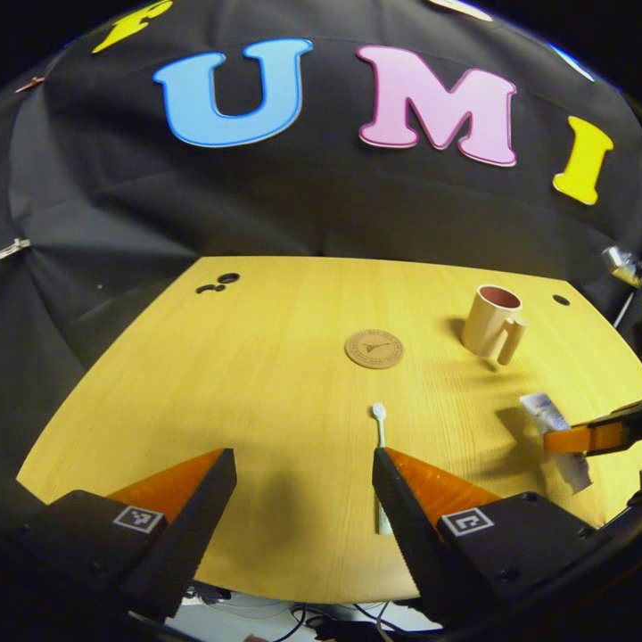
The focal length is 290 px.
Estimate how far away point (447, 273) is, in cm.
62.7
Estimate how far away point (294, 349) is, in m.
0.423
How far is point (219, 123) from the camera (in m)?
0.413
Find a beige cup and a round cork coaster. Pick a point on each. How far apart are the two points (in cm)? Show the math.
Beige cup: at (492, 328), depth ≈ 35.9 cm
Round cork coaster: at (374, 349), depth ≈ 41.7 cm
Gap in the image plane ≈ 17.7 cm
Depth gap = 41.7 - 35.9 = 5.8 cm
Straight-line distance = √(gap in the image plane² + depth gap²) = √(17.7² + 5.8²) = 18.6 cm
